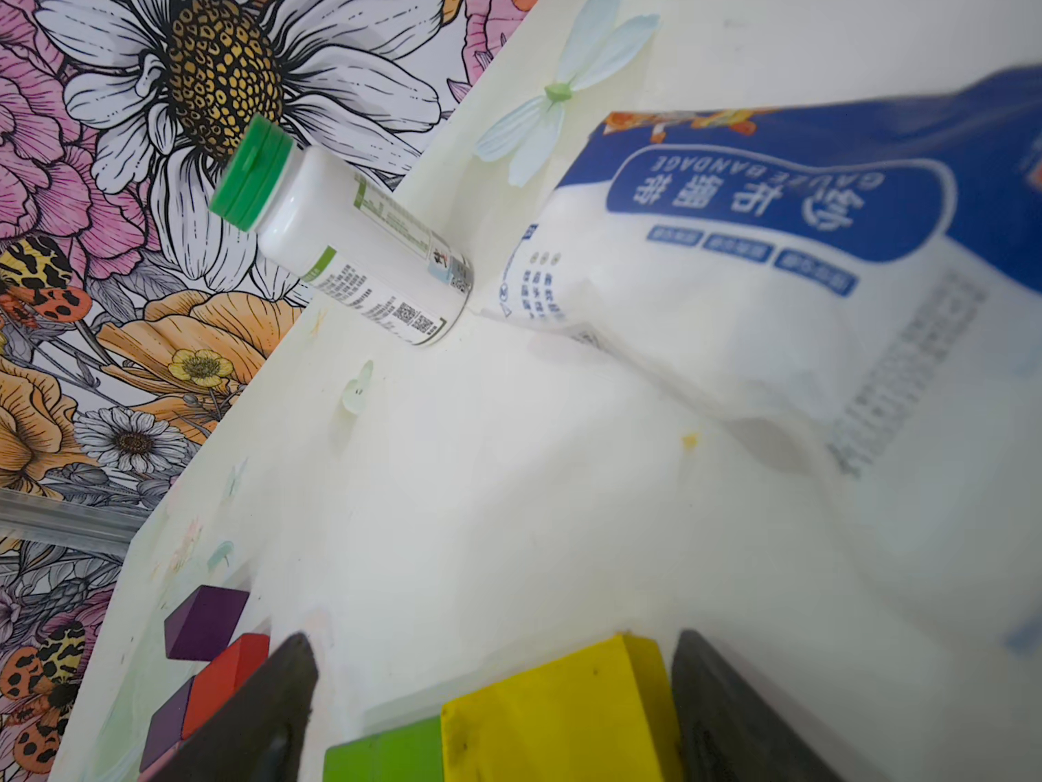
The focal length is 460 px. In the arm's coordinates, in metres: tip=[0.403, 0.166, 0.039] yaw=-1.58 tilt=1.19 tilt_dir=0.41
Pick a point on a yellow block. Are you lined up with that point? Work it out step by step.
Yellow block: pixel (556, 715)
Spot straight below the gripper: (563, 656)
Gap right in the picture ~ -0.003 m
Gap up in the picture ~ -0.011 m
Picture right, in the arm's axes = (cos(yaw), sin(yaw)) = (cos(-1.58), sin(-1.58)) = (-0.009, -1.000)
Picture up, in the arm's axes = (-sin(yaw), cos(yaw)) = (1.000, -0.009)
Move = gap right * picture right + gap up * picture up = -0.003 * (-0.009, -1.000) + (-0.011) * (1.000, -0.009) = (-0.011, 0.003) m
New position = tip + move = (0.403, 0.166) + (-0.011, 0.003) = (0.392, 0.169) m
Length of the move = sqrt((-0.011)**2 + 0.003**2) = 0.011 m
Lined up (within 0.02 m)? 0.011 < 0.02, so yes
